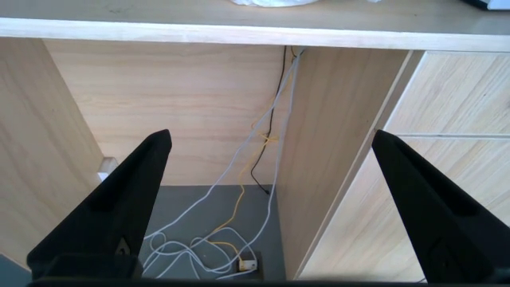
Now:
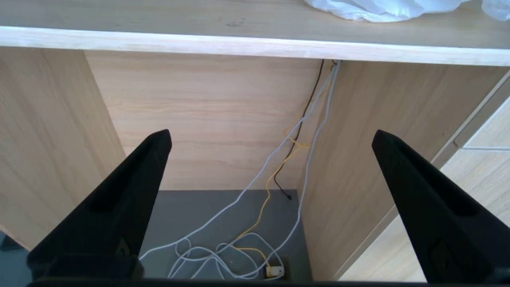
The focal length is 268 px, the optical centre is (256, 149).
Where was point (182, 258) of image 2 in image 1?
[156, 252]
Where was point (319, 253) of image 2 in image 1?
[290, 246]
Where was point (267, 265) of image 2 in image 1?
[239, 258]
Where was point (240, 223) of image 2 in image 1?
[216, 218]
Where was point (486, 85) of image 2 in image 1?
[394, 70]
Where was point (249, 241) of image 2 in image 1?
[224, 236]
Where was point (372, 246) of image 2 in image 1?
[324, 238]
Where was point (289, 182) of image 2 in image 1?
[266, 177]
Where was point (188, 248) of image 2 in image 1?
[163, 242]
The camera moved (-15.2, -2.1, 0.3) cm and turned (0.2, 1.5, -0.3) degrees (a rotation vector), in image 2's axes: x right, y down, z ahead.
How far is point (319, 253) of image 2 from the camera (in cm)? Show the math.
Same point in image 1: (290, 246)
Lens distortion: small
Without the rotation = (290, 246) rotated by (-0.2, -1.5, 0.3) degrees = (282, 247)
Disparity in x = 282 - 319 = -37 px
Pixels from centre = 282 - 256 = 26 px
Depth = (focal length * move right - pixels from centre * move ahead) / disparity = (268 * (-15.2) - 26 * 0.3) / (-37) = (-4073.6 - 7.8) / (-37) = -4081.4 / (-37) = 110.3 cm
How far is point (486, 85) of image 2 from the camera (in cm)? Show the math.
Same point in image 1: (394, 70)
Lens distortion: small
Without the rotation = (394, 70) rotated by (-0.2, -1.5, 0.3) degrees = (386, 73)
Disparity in x = 386 - 486 = -100 px
Pixels from centre = 386 - 256 = 130 px
Depth = (focal length * move right - pixels from centre * move ahead) / disparity = (268 * (-15.2) - 130 * 0.3) / (-100) = (-4073.6 - 39) / (-100) = -4112.6 / (-100) = 41.1 cm
